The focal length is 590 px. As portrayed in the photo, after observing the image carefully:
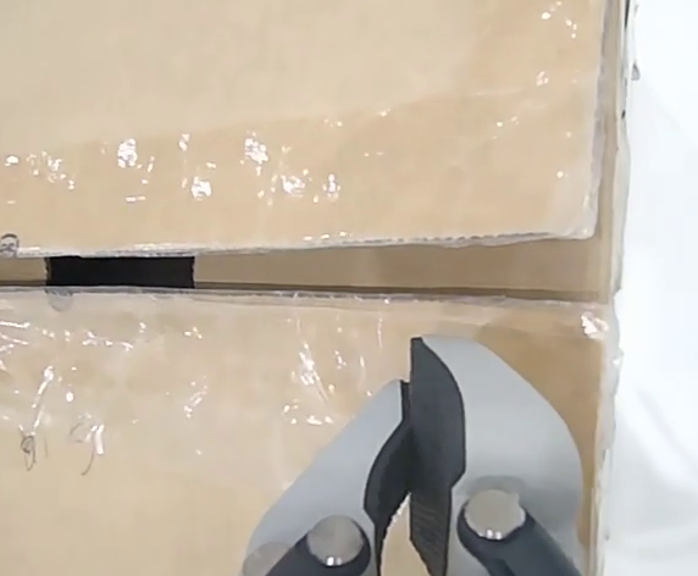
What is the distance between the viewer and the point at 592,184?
0.110 meters

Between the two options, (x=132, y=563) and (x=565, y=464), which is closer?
(x=565, y=464)

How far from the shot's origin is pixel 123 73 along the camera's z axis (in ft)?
0.570

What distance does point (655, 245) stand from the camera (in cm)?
26.3

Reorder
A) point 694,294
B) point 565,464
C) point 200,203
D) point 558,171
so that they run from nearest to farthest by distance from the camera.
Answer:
point 565,464 < point 558,171 < point 200,203 < point 694,294

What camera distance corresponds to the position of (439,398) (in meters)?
0.103

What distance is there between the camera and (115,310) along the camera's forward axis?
18.2 cm

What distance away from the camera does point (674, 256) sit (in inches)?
10.22

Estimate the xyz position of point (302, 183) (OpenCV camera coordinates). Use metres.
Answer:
(-0.012, -0.022, 0.141)

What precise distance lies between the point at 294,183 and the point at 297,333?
0.039 m

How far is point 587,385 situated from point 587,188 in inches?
1.59

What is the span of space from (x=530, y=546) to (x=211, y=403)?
0.115 m

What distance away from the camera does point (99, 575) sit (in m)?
0.191

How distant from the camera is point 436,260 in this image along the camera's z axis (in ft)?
0.470

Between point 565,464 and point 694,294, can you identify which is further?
point 694,294

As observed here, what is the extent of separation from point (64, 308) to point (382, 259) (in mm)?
104

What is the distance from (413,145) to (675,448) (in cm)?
21.6

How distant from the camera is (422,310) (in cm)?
13.9

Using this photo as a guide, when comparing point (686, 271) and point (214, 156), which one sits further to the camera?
point (686, 271)

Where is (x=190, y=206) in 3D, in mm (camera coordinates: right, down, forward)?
(-40, -18, 154)

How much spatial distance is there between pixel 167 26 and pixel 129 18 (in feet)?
0.049

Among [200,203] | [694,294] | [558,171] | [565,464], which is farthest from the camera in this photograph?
[694,294]

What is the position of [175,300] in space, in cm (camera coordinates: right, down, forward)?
(-5.0, 0.5, 17.3)
